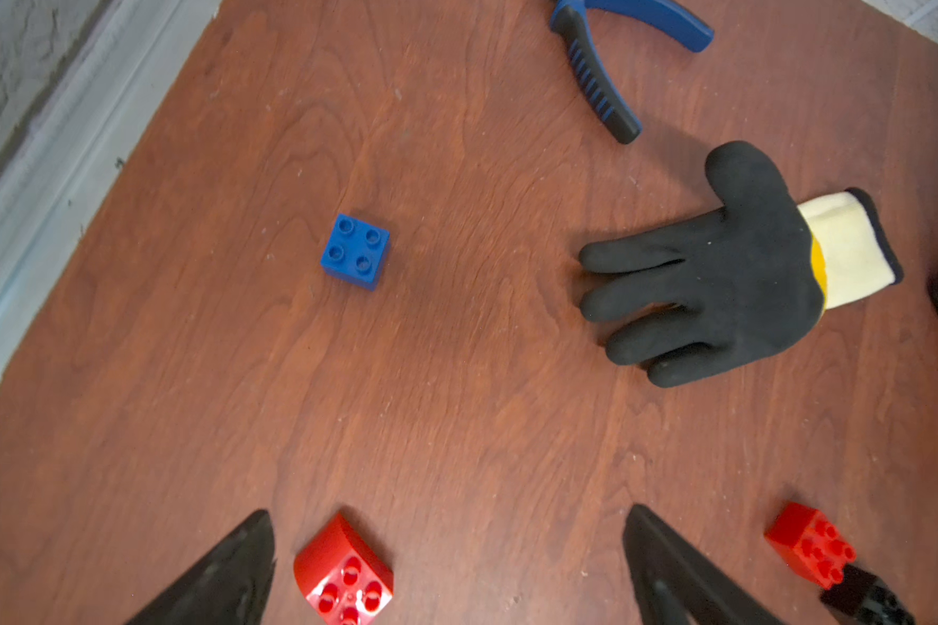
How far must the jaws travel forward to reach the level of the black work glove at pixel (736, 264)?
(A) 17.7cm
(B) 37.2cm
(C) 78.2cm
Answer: (A) 17.7cm
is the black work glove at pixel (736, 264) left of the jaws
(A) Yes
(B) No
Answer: (B) No
